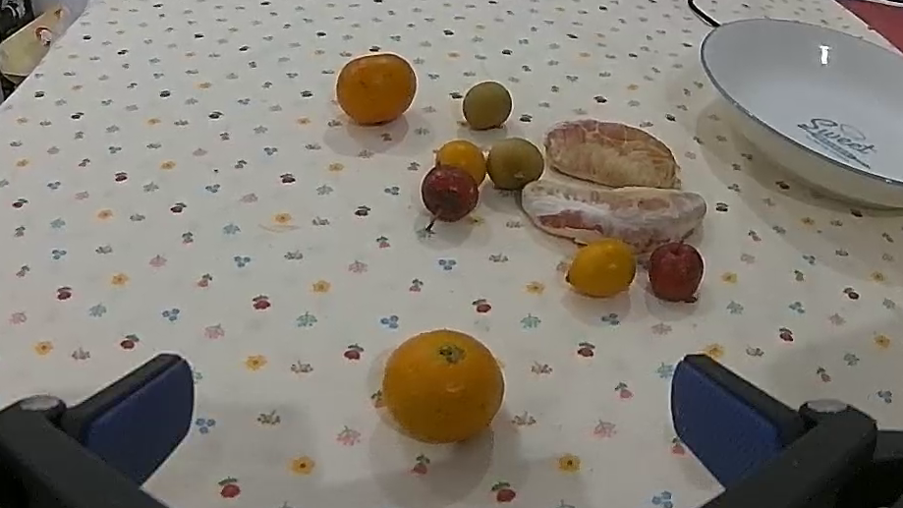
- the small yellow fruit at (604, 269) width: 26 millimetres
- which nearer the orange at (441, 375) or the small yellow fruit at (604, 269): The orange
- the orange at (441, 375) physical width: 39 millimetres
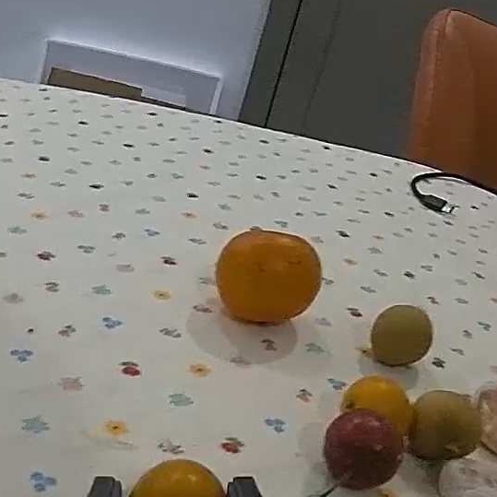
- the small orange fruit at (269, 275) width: 43 millimetres
